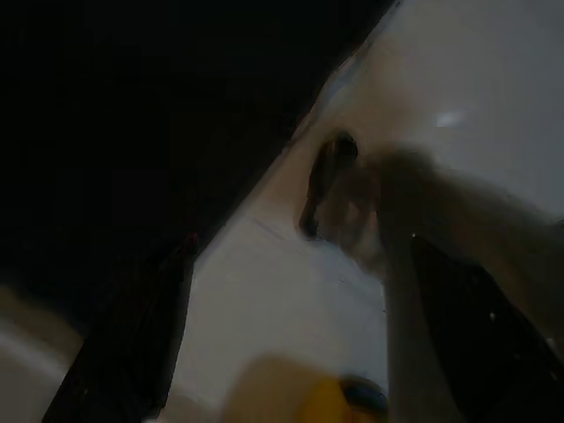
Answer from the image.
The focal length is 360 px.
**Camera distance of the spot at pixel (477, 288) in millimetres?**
84mm

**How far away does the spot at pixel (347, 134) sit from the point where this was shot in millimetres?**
552mm

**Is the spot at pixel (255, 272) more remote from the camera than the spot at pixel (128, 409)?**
Yep

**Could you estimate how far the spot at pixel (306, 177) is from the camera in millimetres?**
571mm

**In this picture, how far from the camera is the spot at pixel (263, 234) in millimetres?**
599mm

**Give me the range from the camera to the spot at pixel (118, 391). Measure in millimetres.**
70mm

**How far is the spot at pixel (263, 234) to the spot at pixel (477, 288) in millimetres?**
521mm

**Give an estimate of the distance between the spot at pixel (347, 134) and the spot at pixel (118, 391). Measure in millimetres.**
521mm

